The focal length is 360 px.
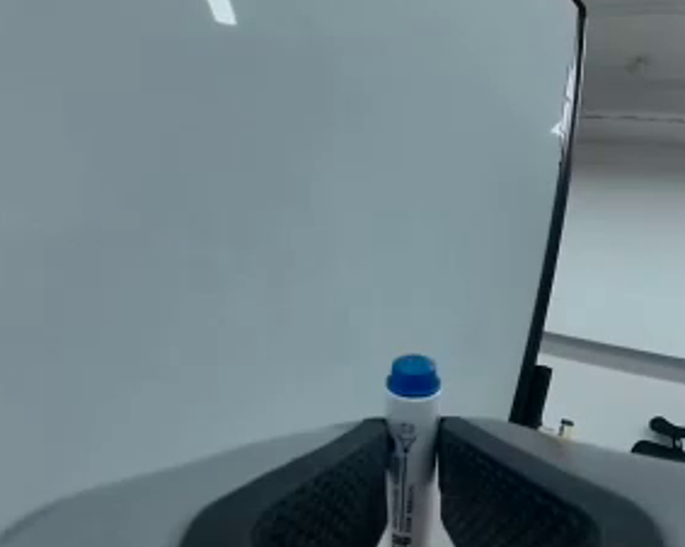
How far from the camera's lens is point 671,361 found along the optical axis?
175.8 centimetres

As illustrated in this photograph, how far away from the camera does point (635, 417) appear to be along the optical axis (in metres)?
1.82

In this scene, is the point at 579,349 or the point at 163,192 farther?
the point at 579,349

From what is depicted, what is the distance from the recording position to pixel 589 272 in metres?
2.23

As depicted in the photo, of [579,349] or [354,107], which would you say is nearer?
[354,107]

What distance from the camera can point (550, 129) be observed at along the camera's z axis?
375mm

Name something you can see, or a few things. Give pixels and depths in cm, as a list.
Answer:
- marker [407, 485]: 11.1 cm

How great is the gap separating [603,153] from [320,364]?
308.6 centimetres

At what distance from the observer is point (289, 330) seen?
25.6 centimetres

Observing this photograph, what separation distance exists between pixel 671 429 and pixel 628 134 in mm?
2153

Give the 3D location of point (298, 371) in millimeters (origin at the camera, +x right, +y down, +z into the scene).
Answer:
(-32, 69, 259)

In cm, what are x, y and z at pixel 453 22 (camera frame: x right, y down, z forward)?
(10.6, -25.6, 31.0)

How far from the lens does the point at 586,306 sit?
2.19 meters

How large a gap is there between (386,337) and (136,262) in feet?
0.60

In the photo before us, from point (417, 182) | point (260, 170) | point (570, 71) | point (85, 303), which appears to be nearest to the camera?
point (85, 303)

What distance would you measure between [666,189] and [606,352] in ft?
4.25

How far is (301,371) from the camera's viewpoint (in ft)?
0.85

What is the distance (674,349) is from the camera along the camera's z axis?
175.4 cm
